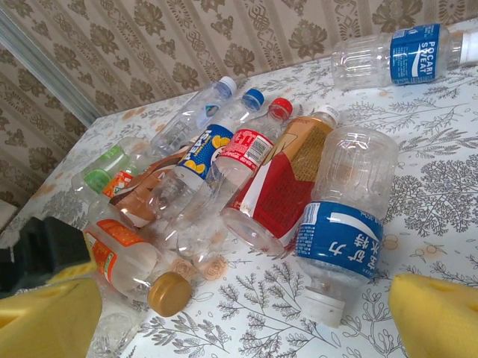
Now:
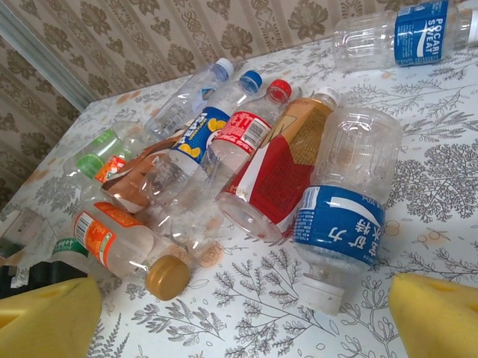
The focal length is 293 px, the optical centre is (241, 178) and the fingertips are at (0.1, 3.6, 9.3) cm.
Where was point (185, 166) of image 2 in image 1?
[190, 182]
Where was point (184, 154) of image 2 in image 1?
[190, 170]
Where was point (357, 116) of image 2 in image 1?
[355, 135]
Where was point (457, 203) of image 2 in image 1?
[453, 218]
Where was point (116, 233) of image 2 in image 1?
[117, 252]
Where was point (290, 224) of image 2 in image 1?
[292, 239]
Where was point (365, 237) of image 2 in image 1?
[364, 251]
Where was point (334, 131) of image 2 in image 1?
[334, 149]
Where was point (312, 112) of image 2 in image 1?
[312, 130]
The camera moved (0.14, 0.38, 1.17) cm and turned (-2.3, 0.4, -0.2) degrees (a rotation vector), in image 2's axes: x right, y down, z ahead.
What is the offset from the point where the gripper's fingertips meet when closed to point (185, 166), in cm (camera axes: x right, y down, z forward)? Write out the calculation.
Same point in image 1: (190, 182)
Lens distortion: small
With the camera's turn undone = (190, 182) rotated by (2.3, -0.4, 0.2) degrees = (188, 170)
Disparity in y = 170 - 166 = 4 px, too small to triangulate
Estimated depth ≈ 34.7 cm
Right of the camera = (x - centre x) · depth / focal length = (185 - 241) · 34.7 / 293 = -6.6 cm
Down from the camera = (y - centre y) · depth / focal length = (166 - 178) · 34.7 / 293 = -1.4 cm
From the fingertips = (right, down, depth) - fingertips = (-6.6, -1.4, 34.7) - (0.1, 3.6, 9.3) = (-6.7, -5.0, 25.4) cm
Is that point where the fingertips would close? no
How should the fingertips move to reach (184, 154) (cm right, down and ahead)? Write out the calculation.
Same point in image 1: (190, 170)
Lens distortion: small
With the camera's turn undone = (190, 170) rotated by (2.3, -0.4, 0.2) degrees = (188, 158)
Disparity in x = 188 - 184 = 4 px, too small to triangulate
Estimated depth ≈ 33.8 cm
Right of the camera ≈ -6.5 cm
Down from the camera ≈ -2.9 cm
From the fingertips = (right, down, depth) - fingertips = (-6.5, -2.9, 33.8) - (0.1, 3.6, 9.3) = (-6.6, -6.5, 24.5) cm
Is that point where the fingertips would close? no
